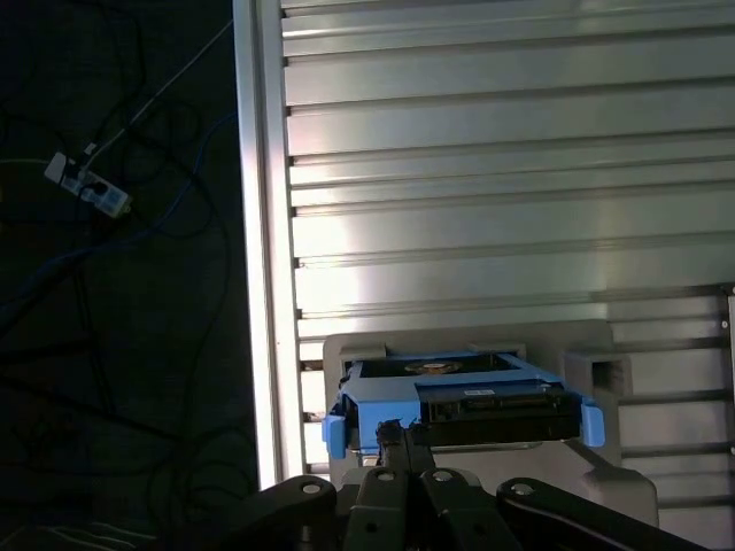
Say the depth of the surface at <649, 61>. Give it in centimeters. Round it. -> ~34cm.
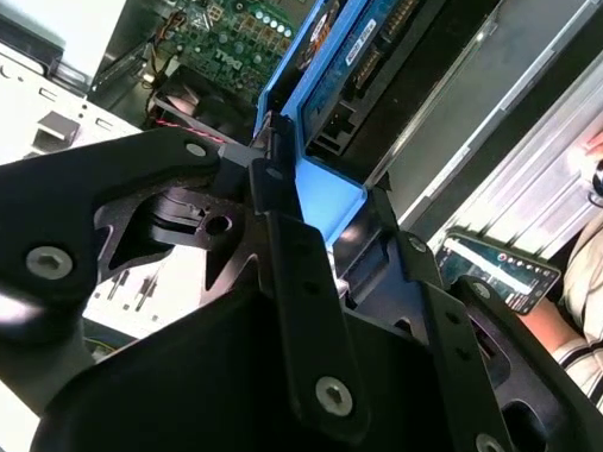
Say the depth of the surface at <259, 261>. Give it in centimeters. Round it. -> ~9cm.
